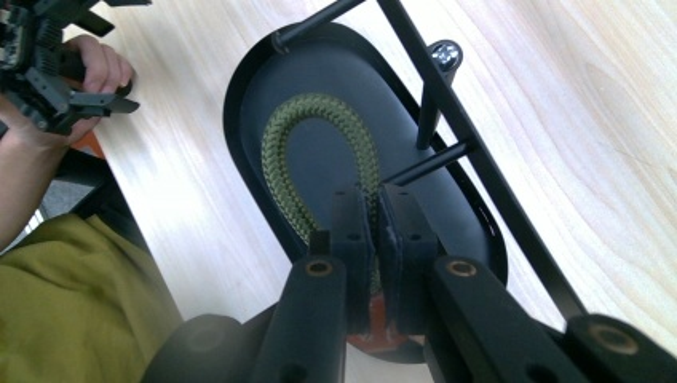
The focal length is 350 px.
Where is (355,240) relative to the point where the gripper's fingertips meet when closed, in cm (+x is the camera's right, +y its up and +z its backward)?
(-0.5, -0.4, 3.7)

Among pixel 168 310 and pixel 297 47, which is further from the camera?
pixel 168 310

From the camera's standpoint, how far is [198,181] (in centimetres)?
33.8

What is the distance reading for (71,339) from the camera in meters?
0.371

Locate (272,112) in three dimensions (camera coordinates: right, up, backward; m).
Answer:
(-0.061, 0.073, -0.321)

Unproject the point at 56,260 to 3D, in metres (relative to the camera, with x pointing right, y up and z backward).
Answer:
(-0.344, -0.086, -0.421)

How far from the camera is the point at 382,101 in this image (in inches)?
11.82

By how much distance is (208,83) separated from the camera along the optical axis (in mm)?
338

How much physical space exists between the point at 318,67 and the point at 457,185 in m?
0.160

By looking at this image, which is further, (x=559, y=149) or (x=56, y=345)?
(x=56, y=345)

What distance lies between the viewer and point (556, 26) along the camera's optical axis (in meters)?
0.276

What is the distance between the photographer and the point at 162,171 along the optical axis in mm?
346

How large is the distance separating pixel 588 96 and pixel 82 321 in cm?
53.5

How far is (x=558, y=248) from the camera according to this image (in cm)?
27.2

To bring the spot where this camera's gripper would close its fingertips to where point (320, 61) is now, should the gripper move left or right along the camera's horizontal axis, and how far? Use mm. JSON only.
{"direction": "left", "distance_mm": 25}

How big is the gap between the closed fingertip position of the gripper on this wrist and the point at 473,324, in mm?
62

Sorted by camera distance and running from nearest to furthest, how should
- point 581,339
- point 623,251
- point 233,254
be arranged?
point 581,339 < point 623,251 < point 233,254

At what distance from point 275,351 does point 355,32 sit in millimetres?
275

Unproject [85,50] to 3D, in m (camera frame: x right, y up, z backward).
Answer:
(-0.221, 0.124, -0.302)

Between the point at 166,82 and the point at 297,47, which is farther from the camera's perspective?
the point at 166,82

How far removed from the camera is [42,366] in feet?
1.168

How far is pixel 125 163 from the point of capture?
0.356 meters

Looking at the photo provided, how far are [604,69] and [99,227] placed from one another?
1.870 feet

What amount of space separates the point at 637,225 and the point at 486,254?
11.3 cm

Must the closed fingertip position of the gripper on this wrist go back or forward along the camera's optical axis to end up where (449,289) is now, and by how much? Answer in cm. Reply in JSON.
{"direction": "back", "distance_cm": 5.1}

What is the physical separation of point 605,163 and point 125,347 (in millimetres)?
500

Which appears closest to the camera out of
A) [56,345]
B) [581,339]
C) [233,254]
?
[581,339]
